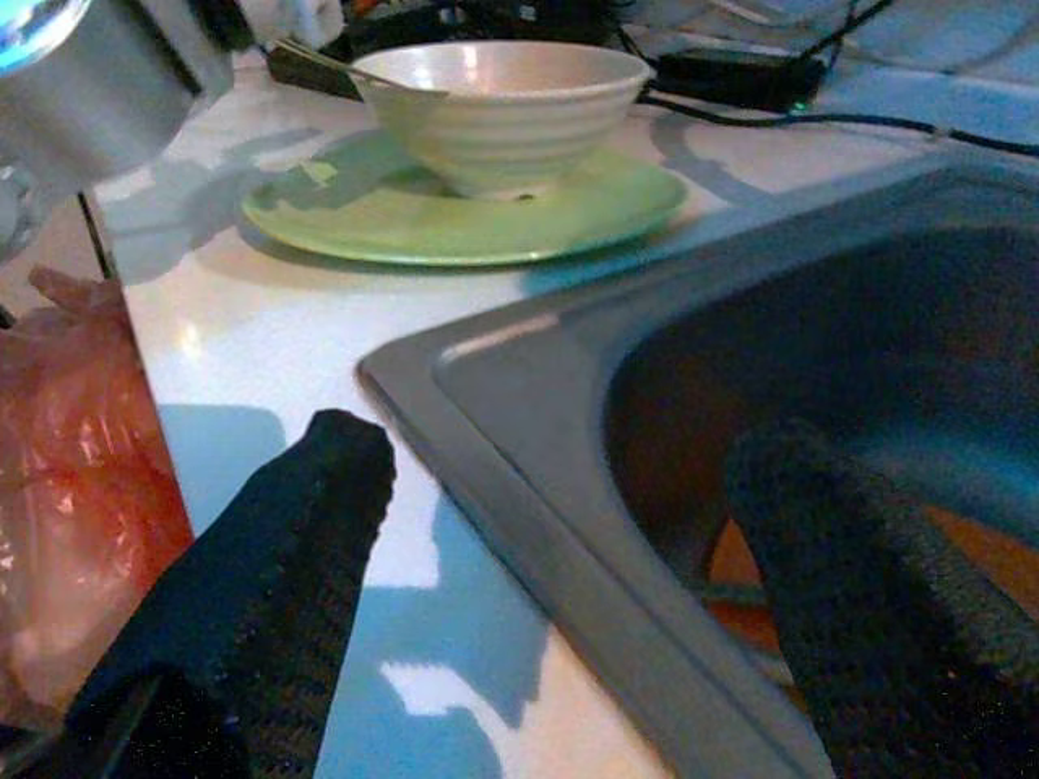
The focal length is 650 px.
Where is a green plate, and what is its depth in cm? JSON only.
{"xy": [359, 202], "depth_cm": 36.1}
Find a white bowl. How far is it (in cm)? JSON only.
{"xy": [513, 112], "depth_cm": 29.5}
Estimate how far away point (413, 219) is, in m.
0.342
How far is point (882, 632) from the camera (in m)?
0.067
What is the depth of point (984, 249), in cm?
34.5
